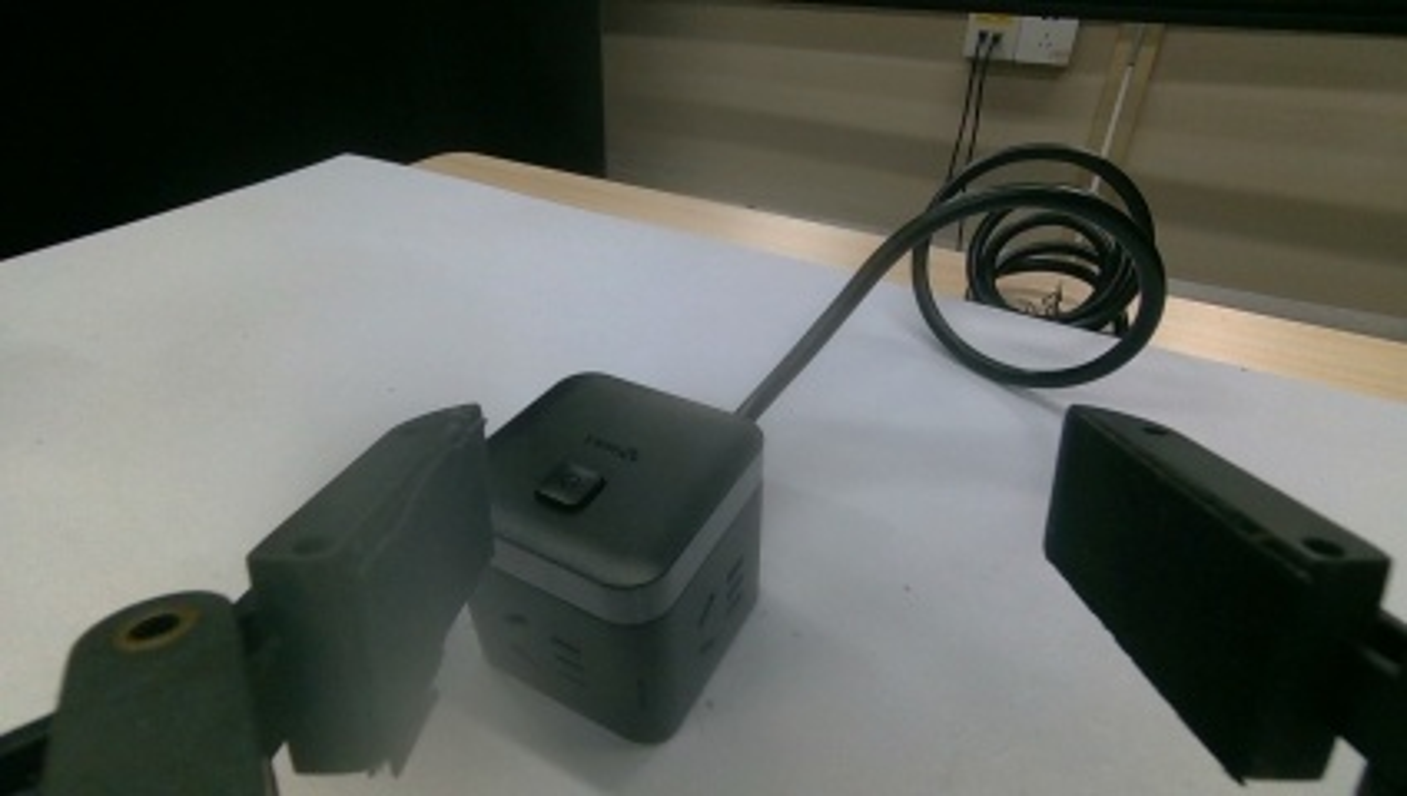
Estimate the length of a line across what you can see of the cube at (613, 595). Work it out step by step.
Actual size ≈ 8.0 cm
Opposite edges: (599, 720), (639, 387)
Size in pixels = √((639 − 599)² + (720 − 387)²) = 335 px
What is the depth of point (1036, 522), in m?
0.22
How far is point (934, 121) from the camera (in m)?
1.32
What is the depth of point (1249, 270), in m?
1.22
